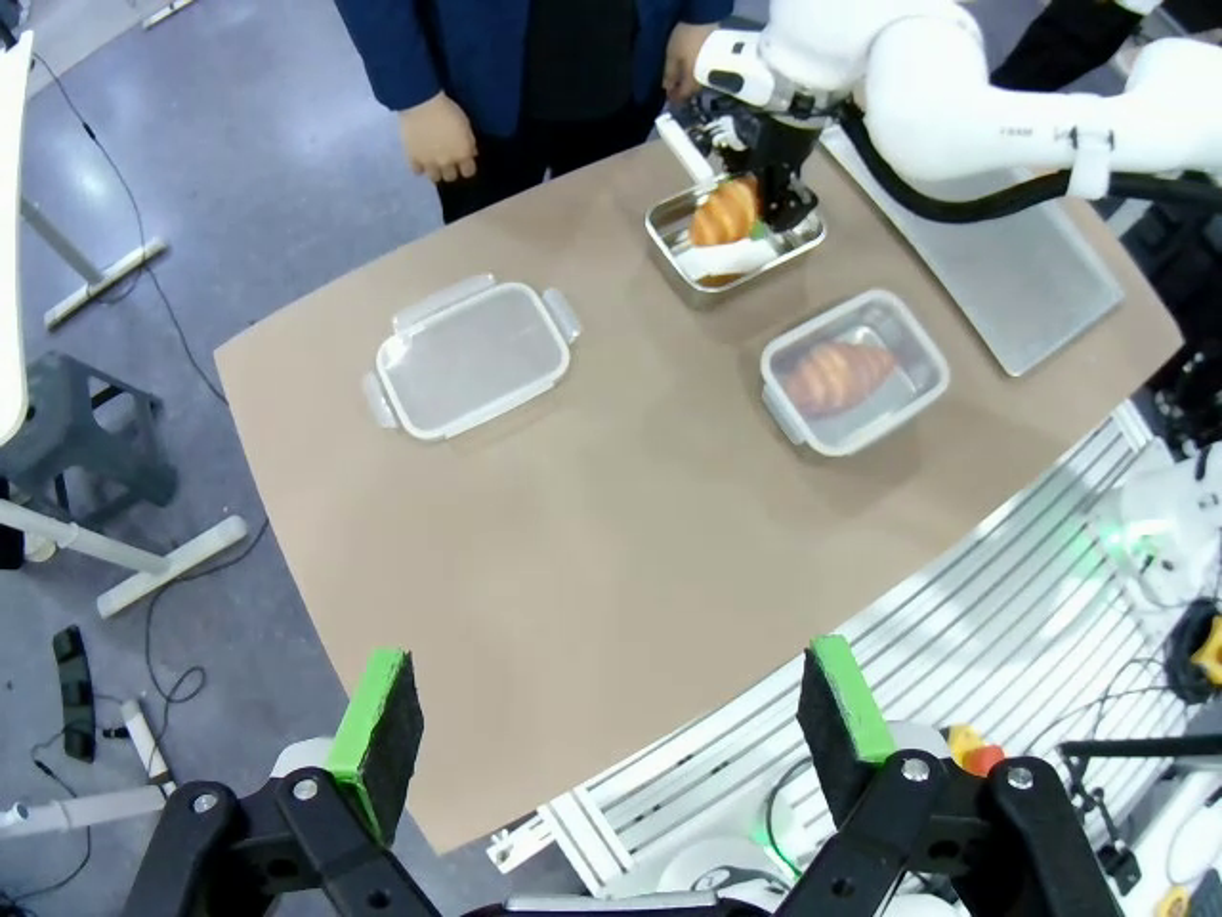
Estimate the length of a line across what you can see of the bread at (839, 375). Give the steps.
Real size ~ 7.8 cm
Opposite edges: (815, 347), (862, 402)
Size in the image = sqrt((862 - 815)**2 + (402 - 347)**2) = 72 px
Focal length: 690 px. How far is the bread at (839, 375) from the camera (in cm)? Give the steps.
Distance = focal length * real size / size in the image = 690 * 7.8 / 72 = 74.8 cm
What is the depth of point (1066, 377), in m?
0.744
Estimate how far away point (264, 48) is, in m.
2.019
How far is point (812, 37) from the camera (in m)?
0.443
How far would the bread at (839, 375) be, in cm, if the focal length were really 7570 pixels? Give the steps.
Distance = focal length * real size / size in the image = 7570 * 7.8 / 72 = 820.1 cm
